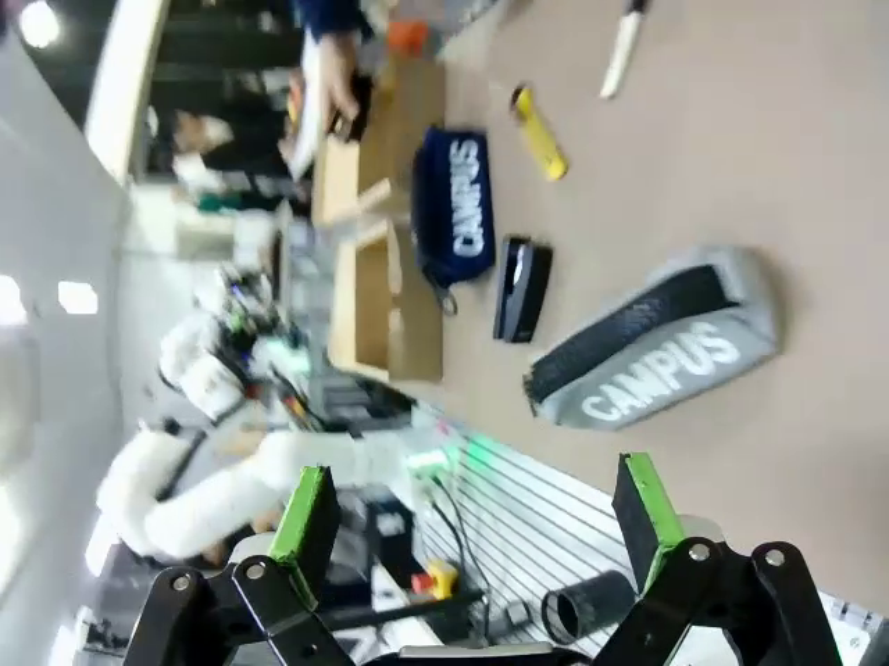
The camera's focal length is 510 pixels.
Query: Depth-wise, which is further back, the counter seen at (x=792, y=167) or the navy blue zip pouch seen at (x=457, y=201)?
Result: the navy blue zip pouch
Query: Distance between the utility knife seen at (x=541, y=132) and the black stapler seen at (x=521, y=287) please
Result: 17 centimetres
Query: Length of the black stapler (longest side)?
Result: 11 centimetres
Query: Which is nearer to us in this shot, the utility knife or the grey zip pouch seen at (x=653, y=340)?
Result: the grey zip pouch
